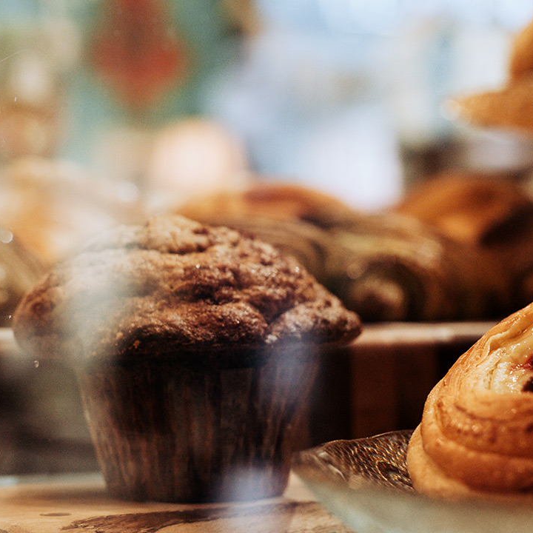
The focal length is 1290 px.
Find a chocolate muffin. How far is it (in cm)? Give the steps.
Pixel: (188, 356)
Endpoints: (58, 266), (300, 443)
Size in the image = √((300 − 58)² + (443 − 266)²) = 300 px
True size ≈ 7.4 cm
Distance from the camera = focal length × true size ÷ size in the image = 1290 × 7.4 ÷ 300 = 31.8 cm
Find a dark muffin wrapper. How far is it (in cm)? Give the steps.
Pixel: (199, 420)
Endpoints: (92, 434), (306, 406)
Size in the image = √((306 − 92)² + (434 − 406)²) = 216 px
True size ≈ 5.4 cm
Distance from the camera = focal length × true size ÷ size in the image = 1290 × 5.4 ÷ 216 = 32.3 cm
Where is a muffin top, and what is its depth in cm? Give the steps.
Pixel: (176, 297)
Endpoints: (19, 306), (354, 314)
Size in the image = √((354 − 19)² + (314 − 306)²) = 335 px
True size ≈ 8.1 cm
Distance from the camera = focal length × true size ÷ size in the image = 1290 × 8.1 ÷ 335 = 31.2 cm
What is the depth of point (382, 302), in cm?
45.1
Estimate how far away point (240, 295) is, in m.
0.312
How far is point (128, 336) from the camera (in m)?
0.306
